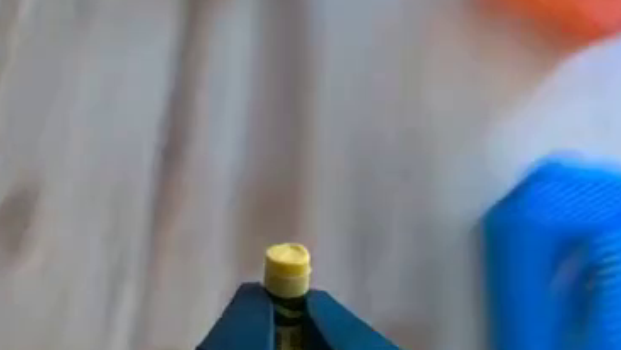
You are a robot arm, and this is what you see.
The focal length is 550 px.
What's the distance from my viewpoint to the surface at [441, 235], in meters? 0.344 meters
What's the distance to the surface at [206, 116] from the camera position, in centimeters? 31.4 centimeters
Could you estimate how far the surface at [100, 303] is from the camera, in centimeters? 26.0 centimeters
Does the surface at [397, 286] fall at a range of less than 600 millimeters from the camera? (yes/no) Yes
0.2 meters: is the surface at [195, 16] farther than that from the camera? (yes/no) Yes
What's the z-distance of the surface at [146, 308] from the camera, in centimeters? 26.7 centimeters
